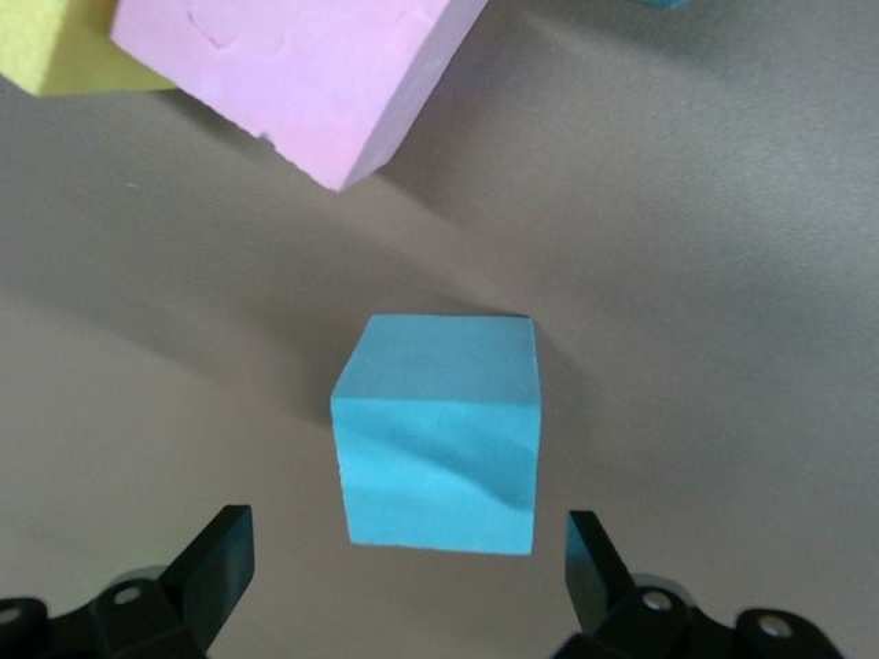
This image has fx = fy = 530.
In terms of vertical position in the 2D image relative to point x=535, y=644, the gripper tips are further up.
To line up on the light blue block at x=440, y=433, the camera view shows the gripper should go up.
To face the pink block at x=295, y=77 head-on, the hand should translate 0.022 m to the left and 0.123 m up.
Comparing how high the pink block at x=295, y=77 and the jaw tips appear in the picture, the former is higher.
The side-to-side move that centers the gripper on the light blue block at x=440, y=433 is 0.009 m to the right.
